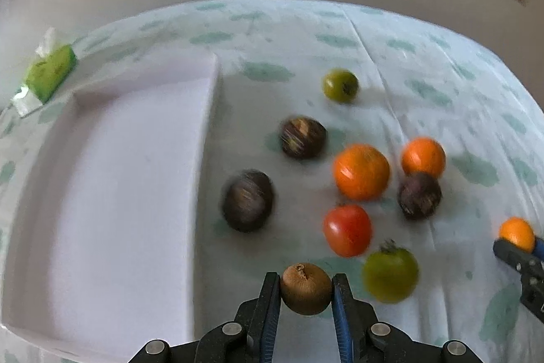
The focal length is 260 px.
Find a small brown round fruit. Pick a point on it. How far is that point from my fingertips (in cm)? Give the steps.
Where the fingertips would meet: pixel (303, 280), depth ~ 13.1 cm
Small brown round fruit: pixel (306, 289), depth ~ 10.6 cm
Ahead = object depth - fingertip depth = 10.6 - 13.1 = -2.5 cm
Right of the fingertips ~ 0.1 cm
Down from the fingertips ~ -0.2 cm
Distance = sqrt(ahead**2 + right**2 + down**2) = sqrt((-2.5)**2 + 0.1**2 + (-0.2)**2) = 2.5 cm
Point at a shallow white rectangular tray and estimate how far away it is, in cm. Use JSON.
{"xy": [99, 276], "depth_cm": 14.2}
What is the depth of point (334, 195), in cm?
19.4
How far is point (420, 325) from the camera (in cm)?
15.4
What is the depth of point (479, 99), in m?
0.30
